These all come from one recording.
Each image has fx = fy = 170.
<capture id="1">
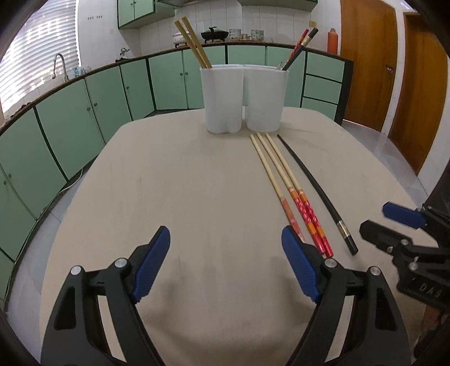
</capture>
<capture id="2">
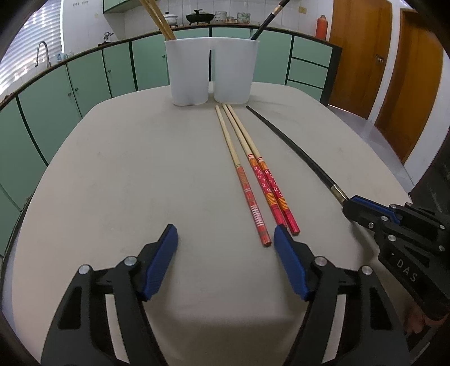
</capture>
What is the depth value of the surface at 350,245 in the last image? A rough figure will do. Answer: 12cm
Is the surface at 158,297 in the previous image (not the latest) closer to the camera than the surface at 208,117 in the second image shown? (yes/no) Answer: yes
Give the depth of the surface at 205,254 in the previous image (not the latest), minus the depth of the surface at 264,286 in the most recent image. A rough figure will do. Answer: 5cm
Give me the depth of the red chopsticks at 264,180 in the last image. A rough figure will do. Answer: 16cm
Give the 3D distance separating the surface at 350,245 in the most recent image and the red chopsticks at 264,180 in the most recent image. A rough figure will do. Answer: 10cm
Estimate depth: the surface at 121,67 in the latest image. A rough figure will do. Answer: 128cm
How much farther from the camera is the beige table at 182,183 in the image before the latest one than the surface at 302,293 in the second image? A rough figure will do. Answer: 15cm
